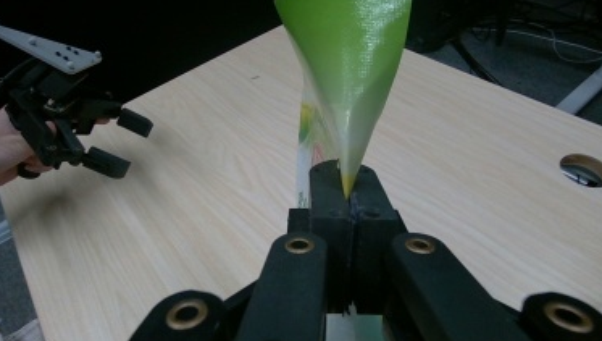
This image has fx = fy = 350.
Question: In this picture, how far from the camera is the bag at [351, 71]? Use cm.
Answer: 9.2

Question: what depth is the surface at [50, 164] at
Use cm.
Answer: 32.4

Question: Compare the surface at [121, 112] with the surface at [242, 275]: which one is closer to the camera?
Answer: surface at [242, 275]

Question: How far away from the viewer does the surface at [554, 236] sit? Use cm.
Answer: 33.0

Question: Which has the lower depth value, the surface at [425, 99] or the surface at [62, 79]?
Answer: surface at [62, 79]

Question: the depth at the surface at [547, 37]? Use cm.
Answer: 161.9

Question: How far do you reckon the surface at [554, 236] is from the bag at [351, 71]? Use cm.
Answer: 34.3

